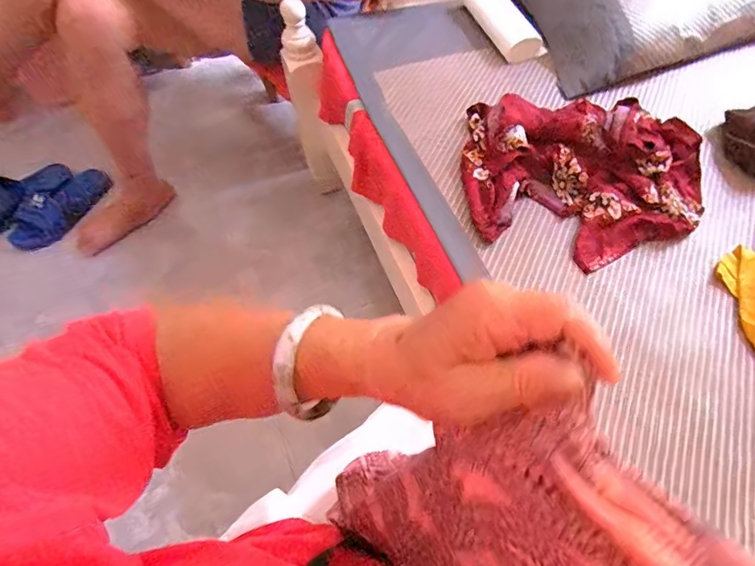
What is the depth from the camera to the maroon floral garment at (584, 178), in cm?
66.8
